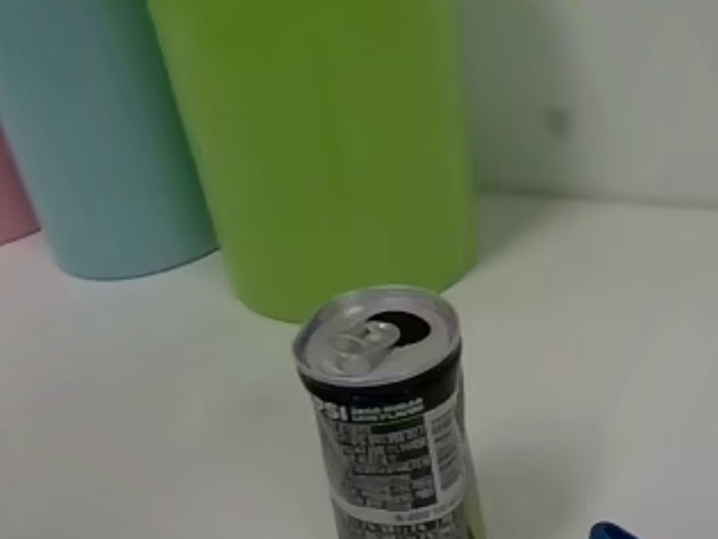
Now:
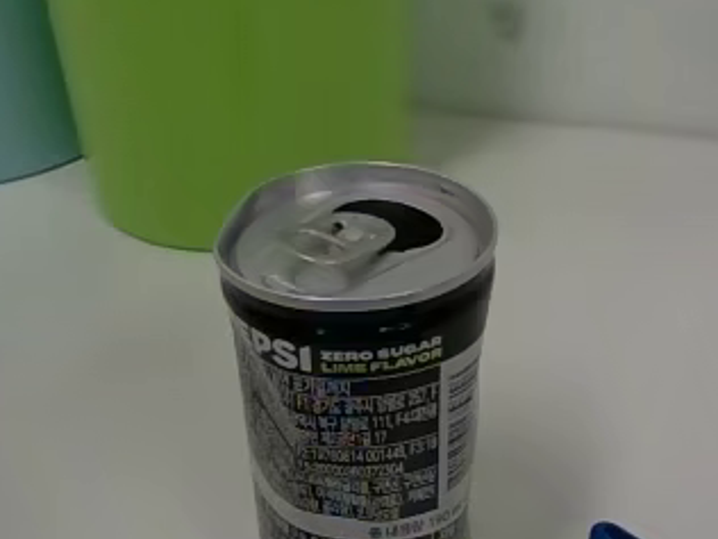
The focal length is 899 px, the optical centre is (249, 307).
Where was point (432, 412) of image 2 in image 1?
[423, 443]
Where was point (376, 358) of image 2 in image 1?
[383, 412]
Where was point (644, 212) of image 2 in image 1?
[663, 278]
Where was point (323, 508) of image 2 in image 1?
[366, 503]
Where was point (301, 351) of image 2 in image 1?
[340, 409]
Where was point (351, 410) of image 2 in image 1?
[372, 442]
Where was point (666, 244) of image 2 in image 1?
[676, 305]
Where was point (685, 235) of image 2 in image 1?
[693, 296]
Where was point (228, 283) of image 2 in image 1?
[300, 371]
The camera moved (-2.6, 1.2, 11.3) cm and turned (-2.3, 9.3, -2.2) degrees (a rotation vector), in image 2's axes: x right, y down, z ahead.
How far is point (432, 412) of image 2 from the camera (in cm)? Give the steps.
Match in image 1: (423, 443)
Lens distortion: small
Corrected for the turn = (423, 443) rotated by (2.3, -9.3, 2.2) degrees = (270, 408)
Shift in x = 270 − 432 = -162 px
Pixels from centre = 270 − 249 = 21 px
Depth = (focal length × move right − pixels from centre × move ahead) ÷ shift = (899 × (-2.6) − 21 × 11.3) ÷ (-162) = (-2337.4 − 237.3) ÷ (-162) = -2574.7 ÷ (-162) = 15.9 cm
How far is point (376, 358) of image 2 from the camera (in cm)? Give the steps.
Match in image 1: (383, 412)
Lens distortion: small
Corrected for the turn = (383, 412) rotated by (2.3, -9.3, 2.2) degrees = (233, 377)
Shift in x = 233 − 376 = -143 px
Pixels from centre = 233 − 249 = -16 px
Depth = (focal length × move right − pixels from centre × move ahead) ÷ shift = (899 × (-2.6) − (-16) × 11.3) ÷ (-143) = (-2337.4 − (-180.8)) ÷ (-143) = -2156.6 ÷ (-143) = 15.1 cm
